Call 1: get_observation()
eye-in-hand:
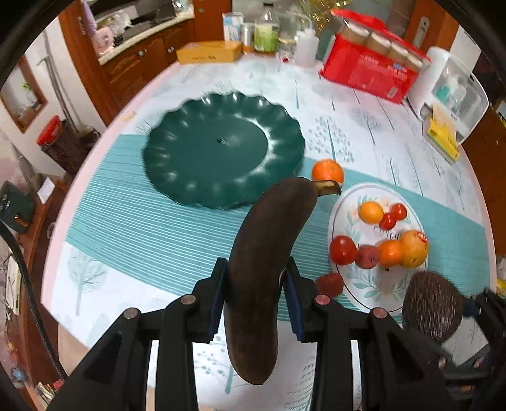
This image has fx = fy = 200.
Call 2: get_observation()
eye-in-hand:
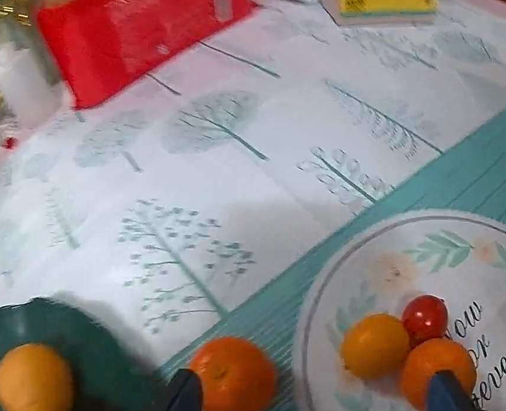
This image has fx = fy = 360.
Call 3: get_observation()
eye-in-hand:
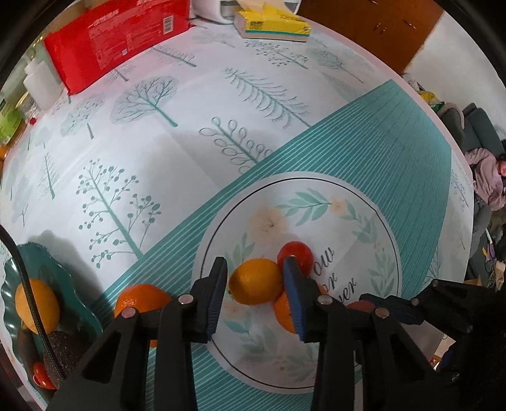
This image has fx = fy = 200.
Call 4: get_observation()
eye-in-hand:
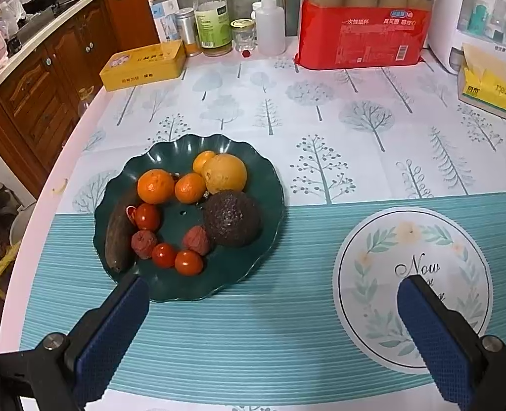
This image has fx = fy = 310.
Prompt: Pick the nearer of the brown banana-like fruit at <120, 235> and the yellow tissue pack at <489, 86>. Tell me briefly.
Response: The brown banana-like fruit is nearer the lens.

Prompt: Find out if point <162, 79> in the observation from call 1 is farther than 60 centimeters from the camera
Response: nope

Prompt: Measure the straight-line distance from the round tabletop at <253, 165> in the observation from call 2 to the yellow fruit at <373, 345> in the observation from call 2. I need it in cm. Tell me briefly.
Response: roughly 17.1 centimeters

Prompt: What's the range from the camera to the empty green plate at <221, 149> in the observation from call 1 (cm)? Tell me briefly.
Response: 27.3 centimeters, roughly.

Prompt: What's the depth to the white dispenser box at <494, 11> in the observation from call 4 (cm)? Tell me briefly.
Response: Maybe 41.2 centimeters.

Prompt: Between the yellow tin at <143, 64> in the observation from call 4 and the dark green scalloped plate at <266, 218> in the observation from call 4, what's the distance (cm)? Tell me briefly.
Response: It's about 44.2 centimeters.

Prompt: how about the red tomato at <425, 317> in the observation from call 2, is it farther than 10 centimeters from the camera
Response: yep

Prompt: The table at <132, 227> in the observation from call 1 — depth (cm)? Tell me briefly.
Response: 22.6 centimeters or so.

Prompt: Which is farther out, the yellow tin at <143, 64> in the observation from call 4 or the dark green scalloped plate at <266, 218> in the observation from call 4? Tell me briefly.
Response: The yellow tin is further.

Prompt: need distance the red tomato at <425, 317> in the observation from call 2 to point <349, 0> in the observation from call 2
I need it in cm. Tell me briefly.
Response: I get 38.9 centimeters.

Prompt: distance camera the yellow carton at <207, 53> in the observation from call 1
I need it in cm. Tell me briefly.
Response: Around 40.3 centimeters.

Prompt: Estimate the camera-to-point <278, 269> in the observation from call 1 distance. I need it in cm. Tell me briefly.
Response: 10.0 centimeters or so.

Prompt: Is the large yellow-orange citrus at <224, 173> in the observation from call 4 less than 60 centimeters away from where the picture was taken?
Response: yep

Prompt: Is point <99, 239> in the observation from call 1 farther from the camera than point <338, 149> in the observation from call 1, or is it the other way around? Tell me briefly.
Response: Looks like point <338, 149> in the observation from call 1.

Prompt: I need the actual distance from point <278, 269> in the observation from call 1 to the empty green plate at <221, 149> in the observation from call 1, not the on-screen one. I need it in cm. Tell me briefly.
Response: Roughly 22.2 centimeters in a straight line.

